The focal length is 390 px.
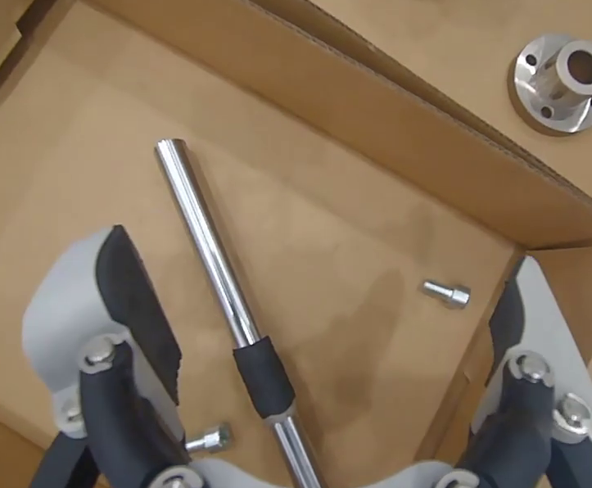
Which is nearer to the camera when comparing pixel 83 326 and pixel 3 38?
pixel 83 326

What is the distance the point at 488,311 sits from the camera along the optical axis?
20.6cm

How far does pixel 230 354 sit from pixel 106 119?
5.30 inches

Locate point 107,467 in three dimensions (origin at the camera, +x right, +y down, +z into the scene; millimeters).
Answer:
(-34, 40, 69)

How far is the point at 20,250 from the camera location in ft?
0.63

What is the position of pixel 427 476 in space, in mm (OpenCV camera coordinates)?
(22, 39, 64)

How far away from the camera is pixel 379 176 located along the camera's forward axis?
205 mm

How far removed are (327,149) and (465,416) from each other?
0.15m

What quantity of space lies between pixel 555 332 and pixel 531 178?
0.259ft

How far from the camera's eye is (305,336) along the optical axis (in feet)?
0.64

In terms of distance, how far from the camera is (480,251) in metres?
0.21

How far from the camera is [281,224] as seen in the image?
0.649 ft

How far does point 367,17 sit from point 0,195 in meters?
0.22

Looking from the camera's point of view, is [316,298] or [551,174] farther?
[316,298]

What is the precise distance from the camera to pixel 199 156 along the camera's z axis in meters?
0.20

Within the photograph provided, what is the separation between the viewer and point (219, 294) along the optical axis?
0.18 metres

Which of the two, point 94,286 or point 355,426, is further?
point 355,426
